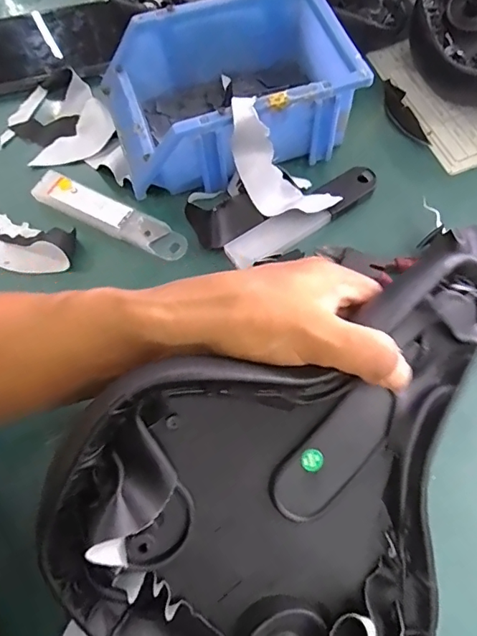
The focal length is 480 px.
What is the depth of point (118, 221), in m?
0.36
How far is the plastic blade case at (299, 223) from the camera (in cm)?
35.7
